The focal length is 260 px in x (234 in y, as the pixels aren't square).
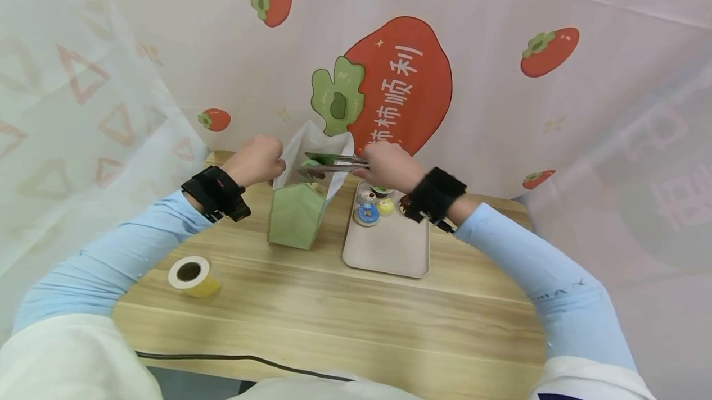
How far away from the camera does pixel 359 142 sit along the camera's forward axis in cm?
68.8

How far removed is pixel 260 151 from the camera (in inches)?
15.42

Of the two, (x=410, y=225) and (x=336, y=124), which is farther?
(x=410, y=225)

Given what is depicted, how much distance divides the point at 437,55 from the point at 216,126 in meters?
0.53

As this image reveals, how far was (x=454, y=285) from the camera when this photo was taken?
63.2 centimetres

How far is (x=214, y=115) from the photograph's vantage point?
0.62 metres

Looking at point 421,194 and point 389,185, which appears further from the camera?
point 389,185

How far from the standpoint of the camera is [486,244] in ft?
1.03

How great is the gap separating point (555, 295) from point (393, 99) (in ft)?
1.65

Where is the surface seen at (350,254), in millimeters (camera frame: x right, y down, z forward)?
(-14, 151, 665)

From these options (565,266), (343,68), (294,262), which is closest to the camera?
(565,266)

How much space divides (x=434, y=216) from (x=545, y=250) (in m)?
0.13

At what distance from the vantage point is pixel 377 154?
0.38 metres

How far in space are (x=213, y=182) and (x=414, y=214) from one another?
273 mm

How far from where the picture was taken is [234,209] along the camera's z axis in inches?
14.87

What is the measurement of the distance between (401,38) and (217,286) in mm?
670

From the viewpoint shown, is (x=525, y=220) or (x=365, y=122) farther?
(x=525, y=220)

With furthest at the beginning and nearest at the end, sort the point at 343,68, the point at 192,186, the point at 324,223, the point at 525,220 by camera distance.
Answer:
1. the point at 525,220
2. the point at 324,223
3. the point at 343,68
4. the point at 192,186

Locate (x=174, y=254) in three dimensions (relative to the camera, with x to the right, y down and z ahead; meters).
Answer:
(-0.407, 0.136, 0.603)

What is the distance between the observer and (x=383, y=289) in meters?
0.63

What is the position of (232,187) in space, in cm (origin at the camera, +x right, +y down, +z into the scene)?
(-16.4, -1.8, 35.6)

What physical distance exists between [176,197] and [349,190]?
501mm

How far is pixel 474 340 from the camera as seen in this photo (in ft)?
1.92
